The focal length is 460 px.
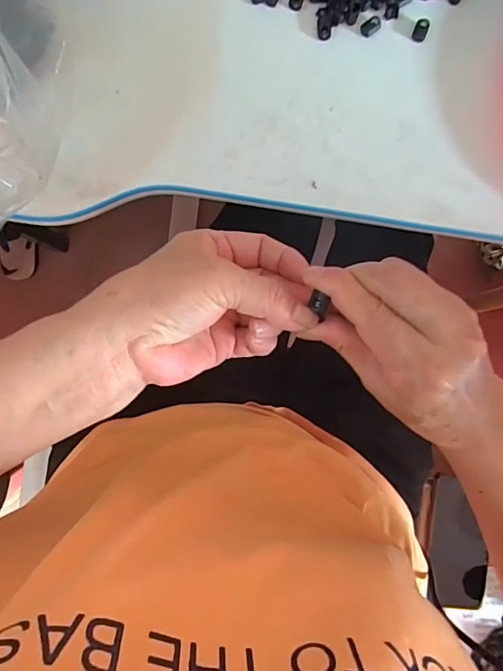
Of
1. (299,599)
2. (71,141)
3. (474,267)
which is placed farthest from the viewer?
(474,267)

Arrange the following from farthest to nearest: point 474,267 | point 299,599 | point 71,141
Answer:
point 474,267 → point 71,141 → point 299,599

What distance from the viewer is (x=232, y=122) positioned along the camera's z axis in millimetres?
371

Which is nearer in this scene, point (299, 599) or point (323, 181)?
point (299, 599)

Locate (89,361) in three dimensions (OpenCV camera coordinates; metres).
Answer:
(-0.075, 0.012, 0.212)

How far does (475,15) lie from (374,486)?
407 mm

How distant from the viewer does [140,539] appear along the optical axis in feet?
0.699

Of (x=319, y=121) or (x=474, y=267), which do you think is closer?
(x=319, y=121)

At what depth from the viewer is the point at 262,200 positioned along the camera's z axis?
1.249ft

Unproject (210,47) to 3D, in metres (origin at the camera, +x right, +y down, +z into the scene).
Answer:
(-0.033, -0.233, 0.369)

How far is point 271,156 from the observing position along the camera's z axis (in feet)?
1.223

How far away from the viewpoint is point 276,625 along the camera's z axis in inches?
7.67

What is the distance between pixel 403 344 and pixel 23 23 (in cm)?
37.0

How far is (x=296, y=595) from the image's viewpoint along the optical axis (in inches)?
8.13

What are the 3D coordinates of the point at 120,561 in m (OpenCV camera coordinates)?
(-0.057, 0.098, 0.199)

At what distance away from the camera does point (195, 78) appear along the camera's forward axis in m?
0.369

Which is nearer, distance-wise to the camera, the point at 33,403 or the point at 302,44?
the point at 33,403

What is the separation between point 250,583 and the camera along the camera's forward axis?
209 mm

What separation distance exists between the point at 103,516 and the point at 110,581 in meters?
0.043

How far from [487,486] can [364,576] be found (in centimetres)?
10.2

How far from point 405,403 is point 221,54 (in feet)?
1.024

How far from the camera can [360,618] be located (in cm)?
20.0

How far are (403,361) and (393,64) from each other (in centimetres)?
29.0
